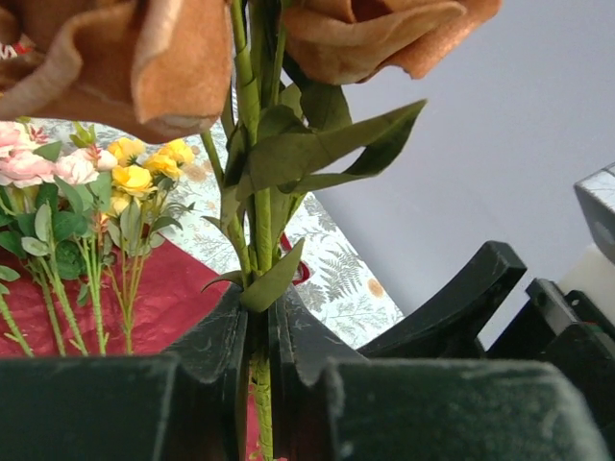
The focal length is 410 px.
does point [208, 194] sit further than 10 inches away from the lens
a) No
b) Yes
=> b
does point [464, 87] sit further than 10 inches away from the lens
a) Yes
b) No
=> a
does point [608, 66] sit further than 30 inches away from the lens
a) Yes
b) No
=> b
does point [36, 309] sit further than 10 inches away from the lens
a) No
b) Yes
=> b
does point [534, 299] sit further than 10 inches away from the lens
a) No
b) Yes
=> a
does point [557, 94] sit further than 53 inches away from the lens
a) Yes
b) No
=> b
